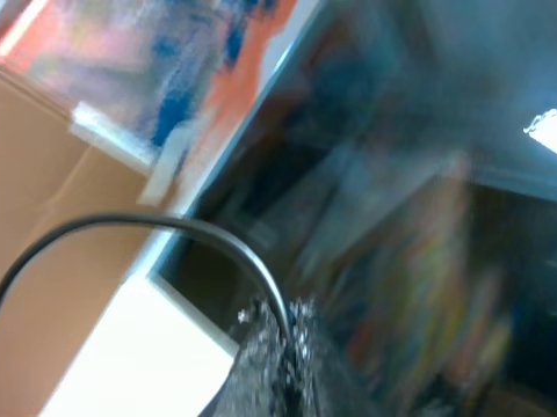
(1) I'd like the distance from the camera to the spot at pixel (x=15, y=93). Use a full sentence.
Solution: Along the camera's viewing axis, the spot at pixel (x=15, y=93) is 2.2 feet out.
(2) Checking: how far is the spot at pixel (x=471, y=93) from my camera right now? Use a full sentence.
Solution: From the lens, the spot at pixel (x=471, y=93) is about 4.9 feet away.
(3) Does the spot at pixel (x=60, y=141) lie beyond 1.2 feet of the camera?
Solution: Yes.
